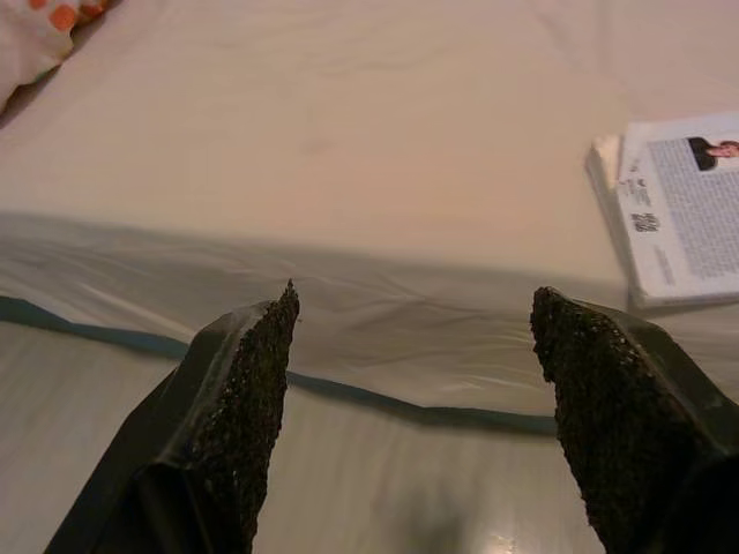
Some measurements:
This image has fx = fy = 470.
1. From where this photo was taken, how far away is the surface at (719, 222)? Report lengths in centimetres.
36.0 centimetres
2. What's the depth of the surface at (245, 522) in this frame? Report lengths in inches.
2.8 inches
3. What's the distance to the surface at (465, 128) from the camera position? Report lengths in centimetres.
45.6 centimetres
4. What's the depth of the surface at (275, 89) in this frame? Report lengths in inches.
21.3 inches
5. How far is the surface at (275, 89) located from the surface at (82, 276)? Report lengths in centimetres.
34.5 centimetres
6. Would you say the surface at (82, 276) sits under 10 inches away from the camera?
No
